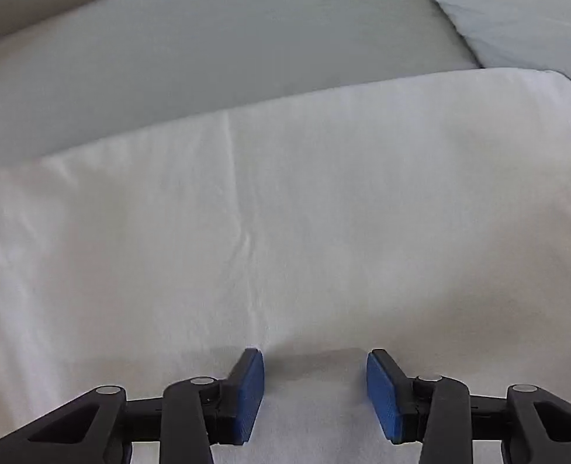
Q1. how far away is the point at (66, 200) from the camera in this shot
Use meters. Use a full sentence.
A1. Along the camera's viewing axis, the point at (66, 200) is 0.250 meters out.

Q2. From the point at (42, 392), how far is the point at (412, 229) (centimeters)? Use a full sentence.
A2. The vector from the point at (42, 392) to the point at (412, 229) has a length of 20.0 centimeters.

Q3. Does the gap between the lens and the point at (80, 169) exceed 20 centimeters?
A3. Yep

